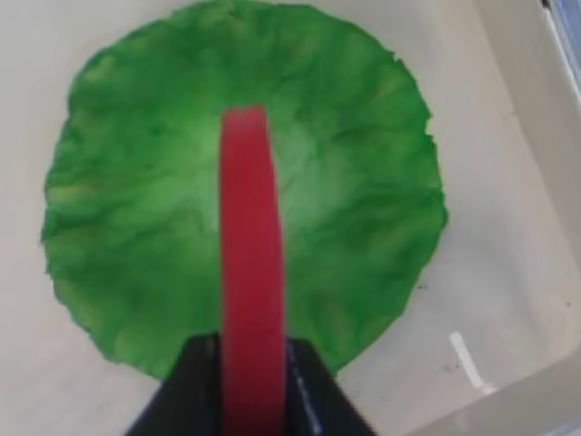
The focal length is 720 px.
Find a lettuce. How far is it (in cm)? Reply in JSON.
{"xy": [139, 219], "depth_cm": 21.3}
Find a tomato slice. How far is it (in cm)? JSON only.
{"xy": [253, 235], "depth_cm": 9.8}
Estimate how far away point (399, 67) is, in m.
0.214
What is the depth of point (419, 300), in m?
0.244
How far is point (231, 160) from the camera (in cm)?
10.6
